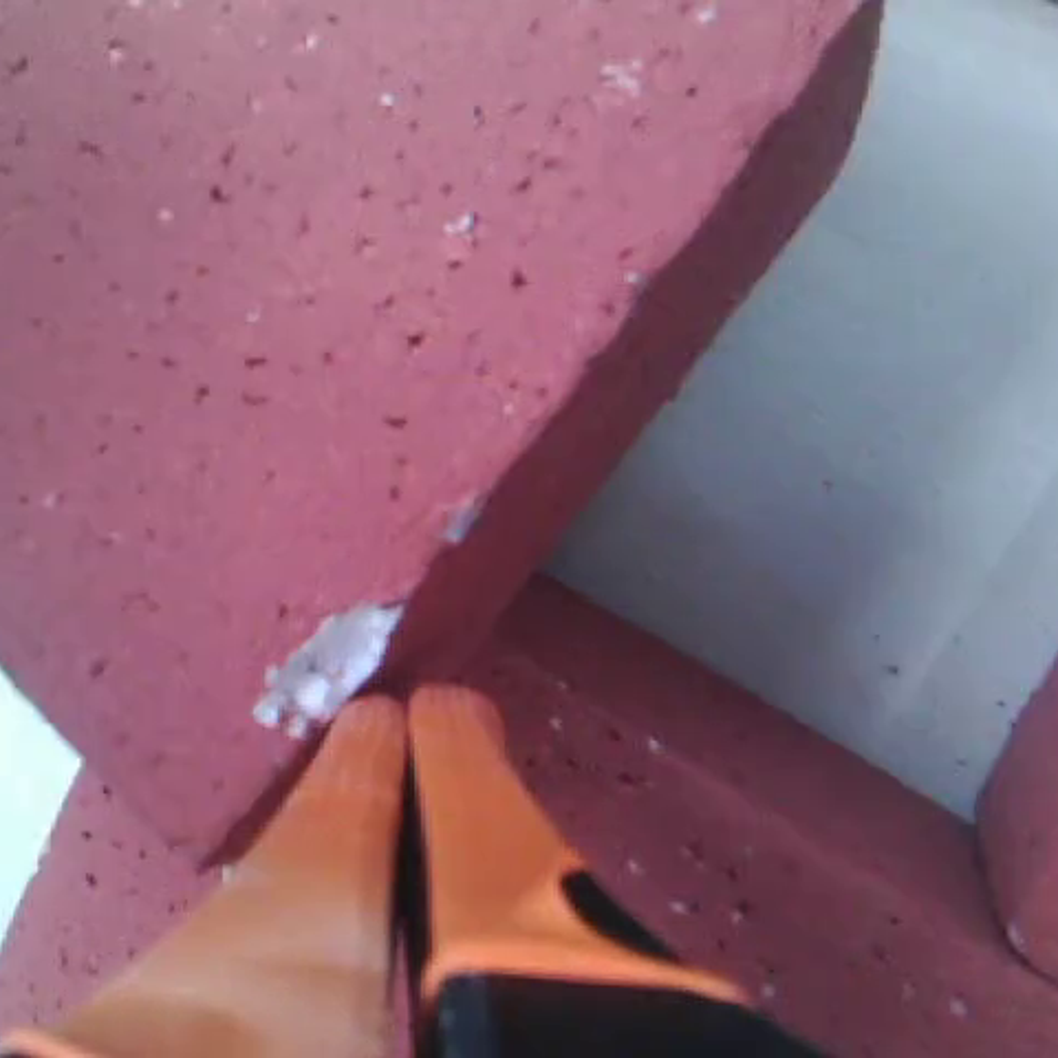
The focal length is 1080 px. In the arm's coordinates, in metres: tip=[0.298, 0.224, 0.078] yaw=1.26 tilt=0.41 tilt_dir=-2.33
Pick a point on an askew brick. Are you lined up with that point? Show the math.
Askew brick: at (761, 847)
Spot straight below the gripper: (511, 653)
Gap right in the image ≈ 0.037 m
Gap up in the image ≈ -0.023 m
Image right, in the arm's axes = (cos(yaw), sin(yaw)) = (cos(1.26), sin(1.26)) = (0.306, 0.952)
Image up, in the arm's axes = (-sin(yaw), cos(yaw)) = (-0.952, 0.306)
Move = gap right · image right + gap up · image up = 0.037 · (0.306, 0.952) + (-0.023) · (-0.952, 0.306) = (0.033, 0.028) m
New position = tip + move = (0.298, 0.224) + (0.033, 0.028) = (0.331, 0.252) m
Length of the move = √(0.033² + 0.028²) = 0.043 m
Lined up (within 0.02 m)? 0.043 ≥ 0.02, so no
